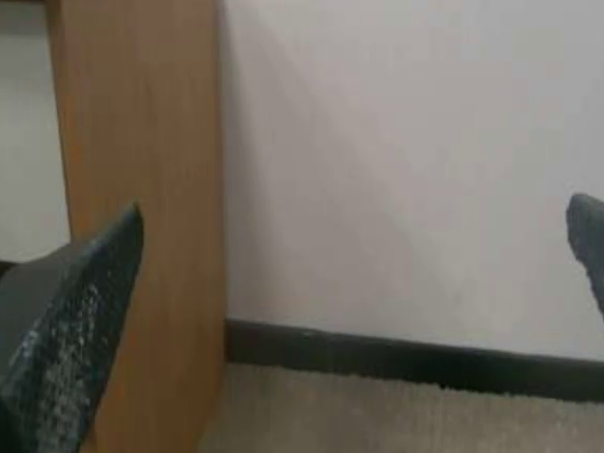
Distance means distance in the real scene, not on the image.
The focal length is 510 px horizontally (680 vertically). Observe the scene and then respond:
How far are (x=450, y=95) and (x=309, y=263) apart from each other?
0.26 meters

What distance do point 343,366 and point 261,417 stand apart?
13.7cm

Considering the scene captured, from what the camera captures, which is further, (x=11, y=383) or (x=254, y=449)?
(x=254, y=449)

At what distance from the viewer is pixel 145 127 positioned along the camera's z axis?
46.8 cm

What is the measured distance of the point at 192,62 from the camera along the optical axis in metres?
0.57

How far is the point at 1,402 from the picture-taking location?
0.07 metres

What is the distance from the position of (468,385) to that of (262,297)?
1.031 ft

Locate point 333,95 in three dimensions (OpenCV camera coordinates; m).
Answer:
(0.041, -0.127, 0.651)

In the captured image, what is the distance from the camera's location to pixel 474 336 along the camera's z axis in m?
0.73

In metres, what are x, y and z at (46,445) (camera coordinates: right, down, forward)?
(-0.042, 0.027, 0.085)

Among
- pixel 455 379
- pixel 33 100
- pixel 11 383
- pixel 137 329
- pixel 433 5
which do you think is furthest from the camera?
pixel 455 379

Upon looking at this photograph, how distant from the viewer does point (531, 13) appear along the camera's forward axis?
589 millimetres

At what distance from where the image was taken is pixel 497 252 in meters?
0.69

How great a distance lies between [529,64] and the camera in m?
0.61

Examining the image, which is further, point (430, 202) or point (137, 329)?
point (430, 202)

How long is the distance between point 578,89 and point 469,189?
15.7 cm

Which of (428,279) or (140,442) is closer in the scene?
(140,442)

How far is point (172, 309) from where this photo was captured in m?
0.56

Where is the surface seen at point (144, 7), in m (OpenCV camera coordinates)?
(-0.139, -0.145, 0.447)

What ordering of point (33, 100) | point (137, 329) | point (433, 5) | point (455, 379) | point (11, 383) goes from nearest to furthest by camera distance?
point (11, 383)
point (33, 100)
point (137, 329)
point (433, 5)
point (455, 379)

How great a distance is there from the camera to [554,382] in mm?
712

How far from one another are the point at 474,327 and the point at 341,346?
0.19 meters

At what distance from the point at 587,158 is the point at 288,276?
0.41 meters
